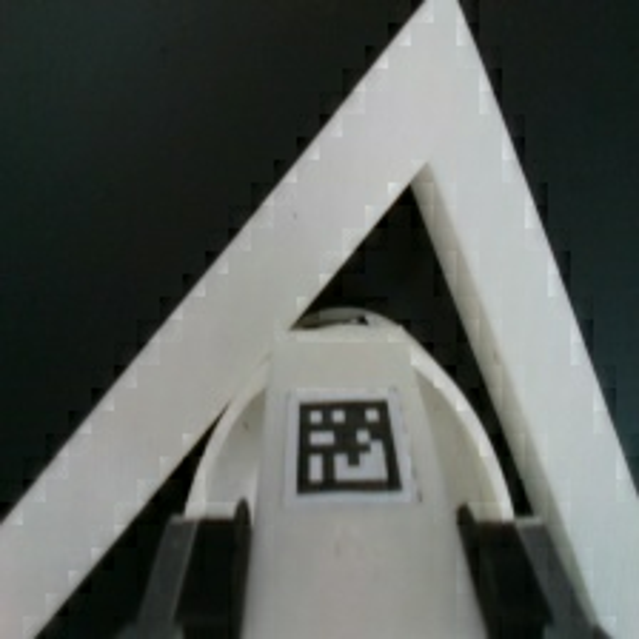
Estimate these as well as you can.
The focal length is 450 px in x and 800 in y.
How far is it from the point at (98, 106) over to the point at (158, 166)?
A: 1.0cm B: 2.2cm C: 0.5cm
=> B
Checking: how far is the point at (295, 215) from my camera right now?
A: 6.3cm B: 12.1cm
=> B
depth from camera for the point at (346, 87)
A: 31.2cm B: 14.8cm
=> B
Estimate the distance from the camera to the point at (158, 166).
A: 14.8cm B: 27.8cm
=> A
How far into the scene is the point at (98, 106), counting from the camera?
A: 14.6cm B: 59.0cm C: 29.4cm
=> A
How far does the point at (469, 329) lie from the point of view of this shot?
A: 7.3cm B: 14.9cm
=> B
